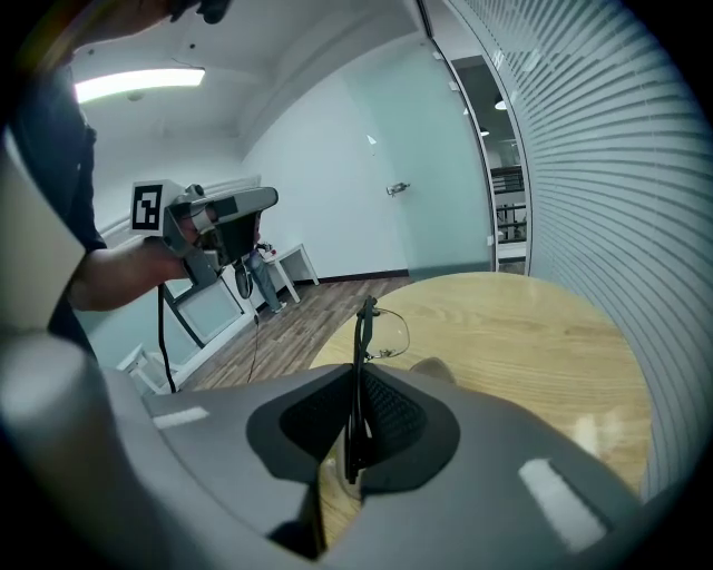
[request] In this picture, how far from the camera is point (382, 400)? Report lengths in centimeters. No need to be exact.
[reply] 8
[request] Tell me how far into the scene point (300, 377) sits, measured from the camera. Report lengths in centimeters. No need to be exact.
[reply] 8
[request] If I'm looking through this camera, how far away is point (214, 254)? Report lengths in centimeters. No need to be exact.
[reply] 18
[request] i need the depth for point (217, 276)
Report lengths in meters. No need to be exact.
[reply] 0.20
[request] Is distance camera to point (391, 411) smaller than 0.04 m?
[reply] Nope.
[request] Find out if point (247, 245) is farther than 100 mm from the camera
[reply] Yep.
